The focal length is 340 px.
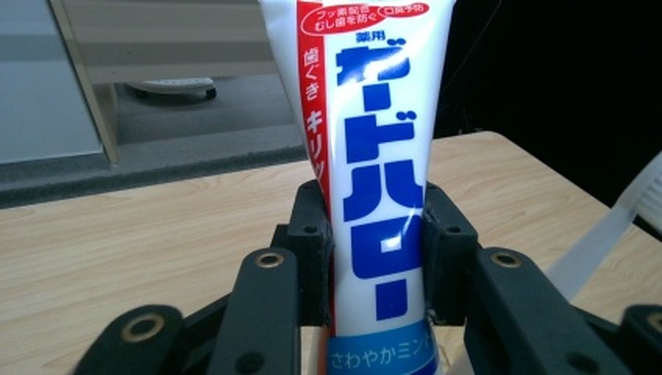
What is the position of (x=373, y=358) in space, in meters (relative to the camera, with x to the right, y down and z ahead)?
(0.010, 0.042, 0.083)

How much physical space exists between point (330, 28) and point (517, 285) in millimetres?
75

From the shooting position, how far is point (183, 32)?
3.570ft

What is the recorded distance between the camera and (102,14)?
969 millimetres

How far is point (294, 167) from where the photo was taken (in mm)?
442

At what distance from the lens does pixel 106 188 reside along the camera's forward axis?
113.0 centimetres

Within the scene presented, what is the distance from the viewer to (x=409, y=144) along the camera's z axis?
0.090m

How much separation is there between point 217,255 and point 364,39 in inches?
11.03

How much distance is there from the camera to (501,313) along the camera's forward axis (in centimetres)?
5.9

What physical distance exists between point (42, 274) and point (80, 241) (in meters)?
0.039

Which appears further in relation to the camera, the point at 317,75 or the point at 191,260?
the point at 191,260

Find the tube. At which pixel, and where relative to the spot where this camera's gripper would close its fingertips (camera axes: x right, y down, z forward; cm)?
[375,157], offset (0.2, -1.5, -2.5)

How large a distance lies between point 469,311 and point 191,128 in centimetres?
153.6

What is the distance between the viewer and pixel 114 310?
0.270m

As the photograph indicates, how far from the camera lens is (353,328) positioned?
0.085 meters

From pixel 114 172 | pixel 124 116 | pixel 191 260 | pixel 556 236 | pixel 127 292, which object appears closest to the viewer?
pixel 127 292

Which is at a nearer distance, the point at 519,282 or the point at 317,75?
the point at 519,282

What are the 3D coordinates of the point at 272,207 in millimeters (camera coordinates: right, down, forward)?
(-66, 22, 381)
